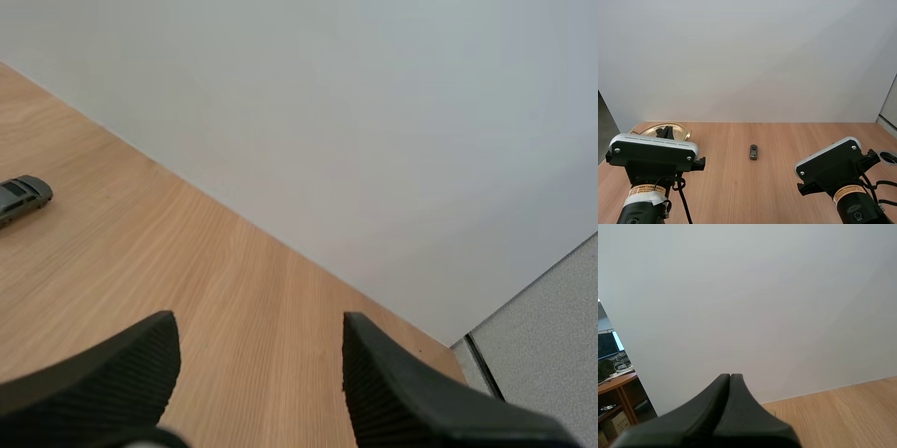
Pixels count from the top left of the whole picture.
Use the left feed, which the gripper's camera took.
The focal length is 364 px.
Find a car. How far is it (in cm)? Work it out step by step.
Location: (23, 197)
Edges: (12, 178), (27, 210)
Size in the image = √((27 - 12)² + (210 - 178)²) = 35 px
True size ≈ 2.7 cm
Depth = focal length × true size / size in the image = 364 × 2.7 / 35 = 28.1 cm
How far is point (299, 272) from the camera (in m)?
0.486
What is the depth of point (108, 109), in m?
0.441
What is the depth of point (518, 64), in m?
0.400
